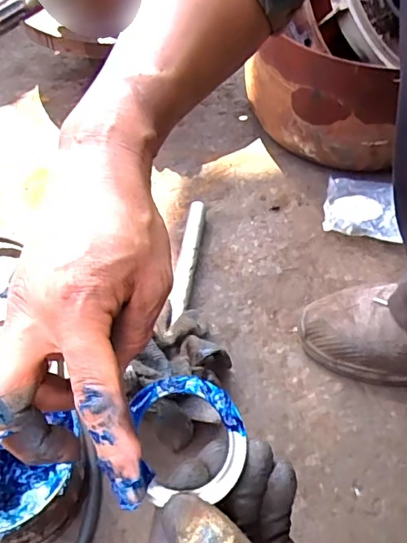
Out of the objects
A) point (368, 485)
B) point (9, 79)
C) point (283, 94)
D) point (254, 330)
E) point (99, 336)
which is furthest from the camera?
point (9, 79)

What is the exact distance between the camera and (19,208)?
632 millimetres

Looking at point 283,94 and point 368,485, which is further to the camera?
point 283,94

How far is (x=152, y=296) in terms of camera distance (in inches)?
10.30

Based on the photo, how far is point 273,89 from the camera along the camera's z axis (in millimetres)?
640

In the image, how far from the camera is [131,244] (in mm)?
245

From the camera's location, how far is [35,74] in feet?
2.648

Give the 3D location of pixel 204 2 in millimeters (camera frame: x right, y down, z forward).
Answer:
(0, -154, 278)

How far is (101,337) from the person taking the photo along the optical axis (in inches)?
9.06

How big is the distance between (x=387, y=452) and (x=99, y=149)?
1.302 feet

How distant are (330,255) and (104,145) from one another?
0.421m

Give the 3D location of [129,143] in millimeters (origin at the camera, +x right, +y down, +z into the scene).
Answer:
(-40, -68, 262)

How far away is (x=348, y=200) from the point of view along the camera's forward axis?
652mm

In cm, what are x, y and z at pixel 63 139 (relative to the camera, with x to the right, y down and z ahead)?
(-8.1, -7.7, 28.2)

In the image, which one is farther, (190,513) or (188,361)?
(188,361)

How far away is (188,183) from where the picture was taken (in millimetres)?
682

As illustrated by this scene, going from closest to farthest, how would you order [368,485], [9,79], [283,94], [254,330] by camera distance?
[368,485]
[254,330]
[283,94]
[9,79]

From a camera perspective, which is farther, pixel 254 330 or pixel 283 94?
pixel 283 94

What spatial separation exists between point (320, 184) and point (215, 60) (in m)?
0.409

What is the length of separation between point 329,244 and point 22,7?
46.6 centimetres

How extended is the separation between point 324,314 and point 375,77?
267mm

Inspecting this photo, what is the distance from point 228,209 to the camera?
0.656 meters

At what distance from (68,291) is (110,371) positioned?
0.041m
